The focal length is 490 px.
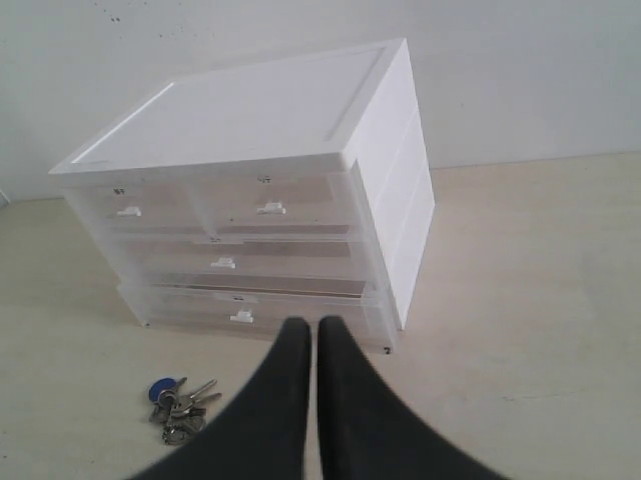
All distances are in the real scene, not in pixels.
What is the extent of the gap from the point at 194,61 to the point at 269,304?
428 millimetres

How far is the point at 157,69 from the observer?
31.62 inches

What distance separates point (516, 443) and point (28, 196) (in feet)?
3.633

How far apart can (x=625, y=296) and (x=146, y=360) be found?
1.746 feet

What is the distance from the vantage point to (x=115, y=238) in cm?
57.7

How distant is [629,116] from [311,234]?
18.32 inches

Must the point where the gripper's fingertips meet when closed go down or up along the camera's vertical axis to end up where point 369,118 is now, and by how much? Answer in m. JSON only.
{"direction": "up", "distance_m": 0.124}

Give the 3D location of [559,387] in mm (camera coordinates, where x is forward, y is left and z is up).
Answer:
(434, -209, -147)

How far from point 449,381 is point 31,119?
90.3 cm

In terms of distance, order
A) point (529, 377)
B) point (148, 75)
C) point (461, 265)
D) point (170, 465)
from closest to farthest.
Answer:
point (170, 465)
point (529, 377)
point (461, 265)
point (148, 75)

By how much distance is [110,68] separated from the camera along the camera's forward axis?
32.58 inches

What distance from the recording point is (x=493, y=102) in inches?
26.93

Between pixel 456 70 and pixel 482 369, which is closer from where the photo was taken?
pixel 482 369

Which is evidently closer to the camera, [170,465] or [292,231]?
[170,465]

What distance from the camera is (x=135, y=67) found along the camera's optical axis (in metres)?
0.812

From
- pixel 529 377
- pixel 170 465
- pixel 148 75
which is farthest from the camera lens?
pixel 148 75

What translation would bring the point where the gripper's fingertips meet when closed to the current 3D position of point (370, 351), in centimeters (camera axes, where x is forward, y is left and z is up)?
(40.4, -5.5, -10.9)

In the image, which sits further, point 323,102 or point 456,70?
point 456,70

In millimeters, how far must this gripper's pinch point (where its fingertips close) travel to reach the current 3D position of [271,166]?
320

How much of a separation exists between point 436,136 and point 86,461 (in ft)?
1.973

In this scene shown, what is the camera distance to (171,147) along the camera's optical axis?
510mm

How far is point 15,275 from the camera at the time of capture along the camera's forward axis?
0.883m

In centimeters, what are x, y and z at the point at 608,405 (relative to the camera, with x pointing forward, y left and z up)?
(40.9, -23.8, -15.4)

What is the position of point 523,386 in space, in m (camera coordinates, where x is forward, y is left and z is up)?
(0.445, -0.182, -0.150)

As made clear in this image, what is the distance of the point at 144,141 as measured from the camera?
1.802 ft

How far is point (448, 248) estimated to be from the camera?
2.041 ft

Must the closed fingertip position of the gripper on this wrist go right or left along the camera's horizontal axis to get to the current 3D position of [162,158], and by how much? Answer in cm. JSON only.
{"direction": "left", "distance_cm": 15.4}
